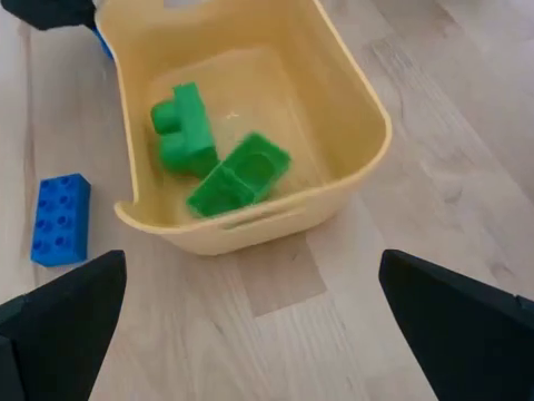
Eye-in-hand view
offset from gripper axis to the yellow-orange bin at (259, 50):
Right by 0.024 metres, then up by 0.070 metres
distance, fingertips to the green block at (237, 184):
0.115 metres
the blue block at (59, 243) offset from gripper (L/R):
Left by 0.115 metres
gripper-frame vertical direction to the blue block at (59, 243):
Down
